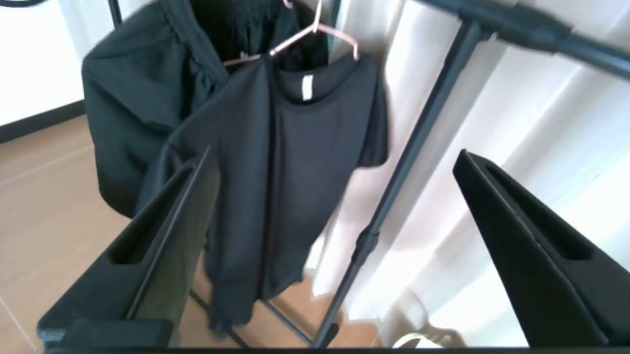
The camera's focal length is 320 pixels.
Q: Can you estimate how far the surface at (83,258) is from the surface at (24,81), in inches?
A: My estimate is 34.9 inches.
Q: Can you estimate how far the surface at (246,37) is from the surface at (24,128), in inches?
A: My estimate is 60.8 inches.
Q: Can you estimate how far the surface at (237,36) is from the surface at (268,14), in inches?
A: My estimate is 2.7 inches.
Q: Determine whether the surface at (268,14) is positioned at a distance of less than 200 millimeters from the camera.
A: No.
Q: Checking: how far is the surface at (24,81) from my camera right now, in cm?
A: Roughly 139.8 centimeters from the viewpoint.
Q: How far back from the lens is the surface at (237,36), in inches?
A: Close to 21.2 inches.
